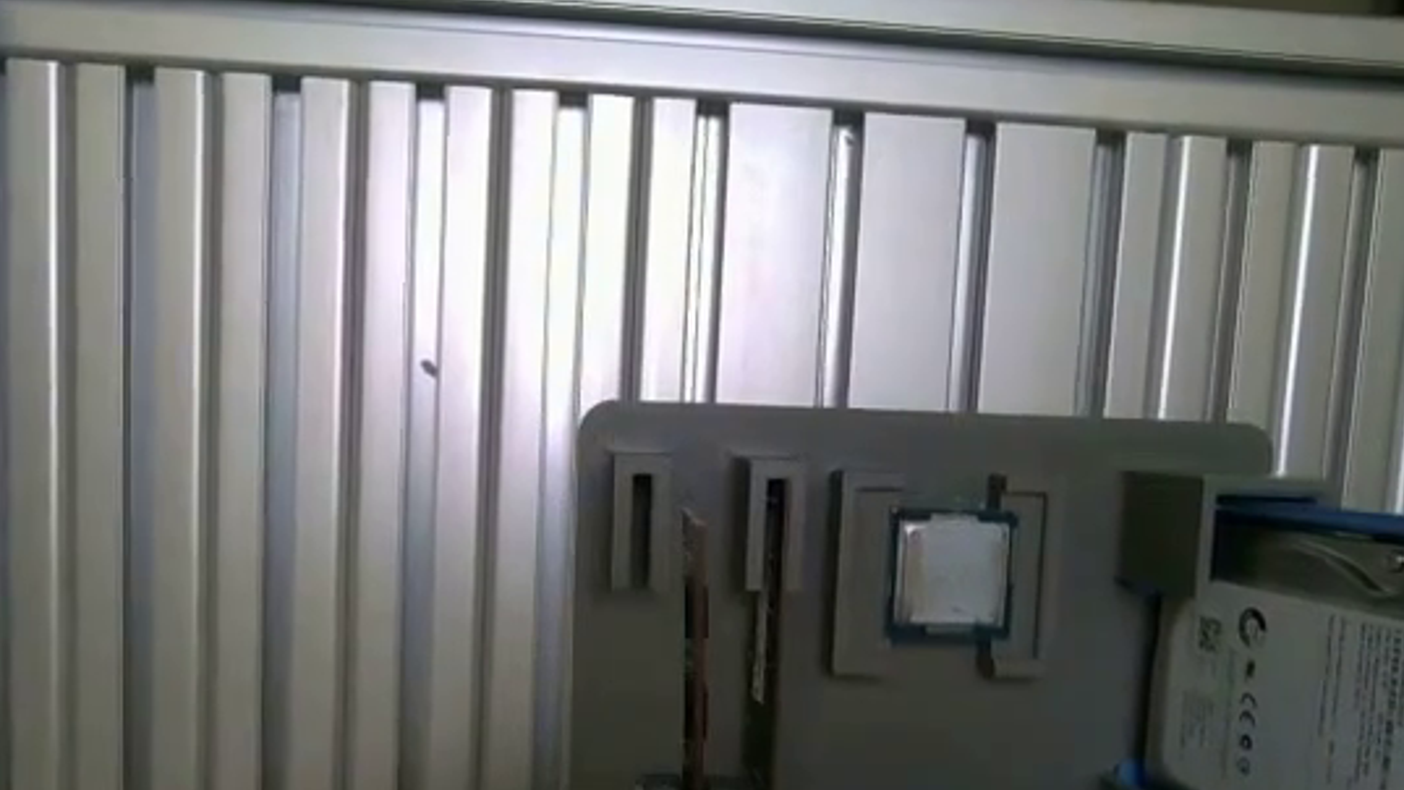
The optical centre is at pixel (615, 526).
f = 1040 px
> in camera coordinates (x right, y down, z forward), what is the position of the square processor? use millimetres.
93, 19, 289
